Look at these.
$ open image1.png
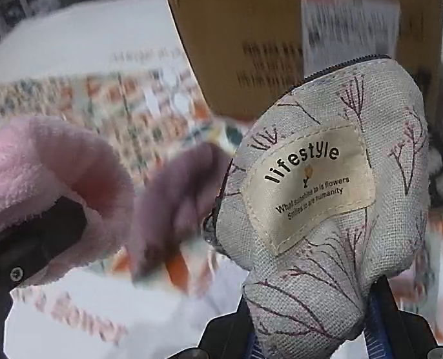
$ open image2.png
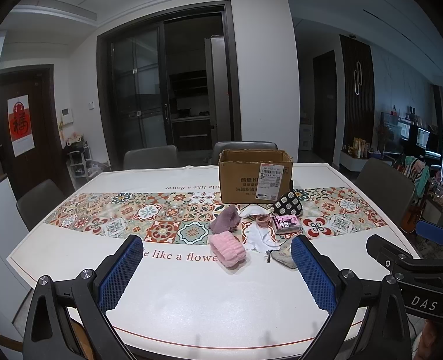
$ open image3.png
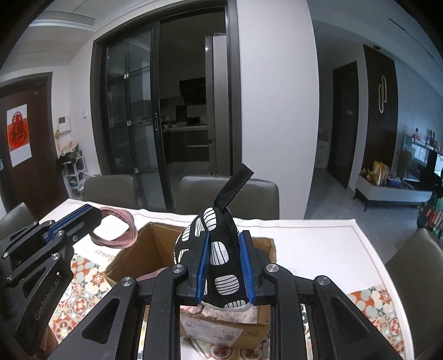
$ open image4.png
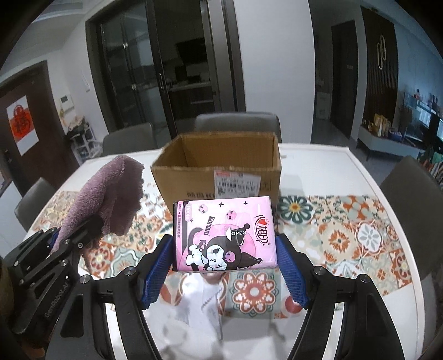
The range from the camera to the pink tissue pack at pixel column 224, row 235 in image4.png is 11.2 cm.
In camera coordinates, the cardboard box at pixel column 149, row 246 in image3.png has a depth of 29.7 cm.
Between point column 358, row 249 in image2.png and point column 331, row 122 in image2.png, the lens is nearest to point column 358, row 249 in image2.png.
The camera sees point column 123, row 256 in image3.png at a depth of 22.5 cm.
